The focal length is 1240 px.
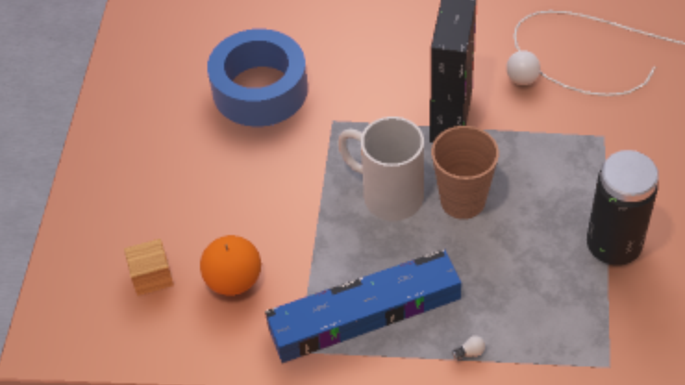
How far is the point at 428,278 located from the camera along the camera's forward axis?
1.34 metres

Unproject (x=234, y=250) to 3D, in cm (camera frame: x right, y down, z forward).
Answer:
(-11.2, 6.1, 134.4)

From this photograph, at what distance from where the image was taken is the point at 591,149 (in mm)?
1471

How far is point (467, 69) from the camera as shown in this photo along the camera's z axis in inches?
54.97

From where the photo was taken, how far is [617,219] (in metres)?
1.30

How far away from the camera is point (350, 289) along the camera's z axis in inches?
52.54

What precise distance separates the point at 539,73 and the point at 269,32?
33.4 cm

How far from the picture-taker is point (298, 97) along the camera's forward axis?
151.3 centimetres

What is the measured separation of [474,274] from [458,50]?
0.25 m

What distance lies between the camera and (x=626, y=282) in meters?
1.36

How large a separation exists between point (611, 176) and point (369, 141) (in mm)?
278

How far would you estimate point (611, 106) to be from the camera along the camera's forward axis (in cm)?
150.9

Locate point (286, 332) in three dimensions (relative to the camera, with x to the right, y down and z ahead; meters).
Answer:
(-0.057, 0.144, 1.309)
